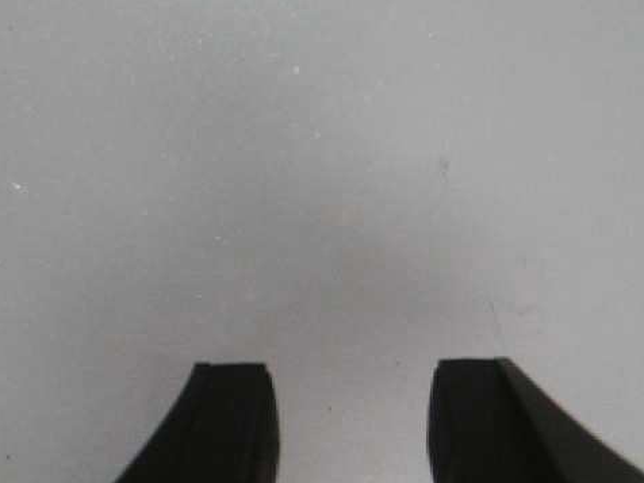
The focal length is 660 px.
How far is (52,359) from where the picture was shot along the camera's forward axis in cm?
23.8

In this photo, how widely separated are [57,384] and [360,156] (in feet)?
0.442

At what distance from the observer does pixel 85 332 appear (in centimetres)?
23.9

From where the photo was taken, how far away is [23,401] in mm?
235

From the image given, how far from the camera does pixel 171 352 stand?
0.238m

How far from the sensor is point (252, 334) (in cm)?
23.9

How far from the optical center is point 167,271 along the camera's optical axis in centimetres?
24.3

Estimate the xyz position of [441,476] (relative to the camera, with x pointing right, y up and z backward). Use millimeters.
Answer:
(18, -36, -103)

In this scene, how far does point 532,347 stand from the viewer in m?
0.239

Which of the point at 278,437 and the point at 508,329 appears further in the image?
the point at 508,329

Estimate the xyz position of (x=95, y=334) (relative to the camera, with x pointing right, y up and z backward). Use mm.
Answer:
(-80, -33, -239)

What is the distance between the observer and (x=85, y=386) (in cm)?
23.6

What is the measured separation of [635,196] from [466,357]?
0.299 ft

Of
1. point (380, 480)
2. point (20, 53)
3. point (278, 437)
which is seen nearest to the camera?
point (278, 437)

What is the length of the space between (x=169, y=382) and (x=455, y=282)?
0.354 ft

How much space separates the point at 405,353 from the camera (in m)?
0.238

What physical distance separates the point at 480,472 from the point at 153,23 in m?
0.222

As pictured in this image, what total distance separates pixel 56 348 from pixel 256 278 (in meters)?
0.074

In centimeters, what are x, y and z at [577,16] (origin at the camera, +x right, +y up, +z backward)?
(10.0, 8.8, -25.9)

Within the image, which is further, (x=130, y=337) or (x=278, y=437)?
(x=130, y=337)

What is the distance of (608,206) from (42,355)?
0.211 meters

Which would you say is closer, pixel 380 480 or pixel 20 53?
pixel 380 480

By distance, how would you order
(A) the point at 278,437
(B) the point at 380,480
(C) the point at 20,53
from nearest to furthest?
1. (A) the point at 278,437
2. (B) the point at 380,480
3. (C) the point at 20,53
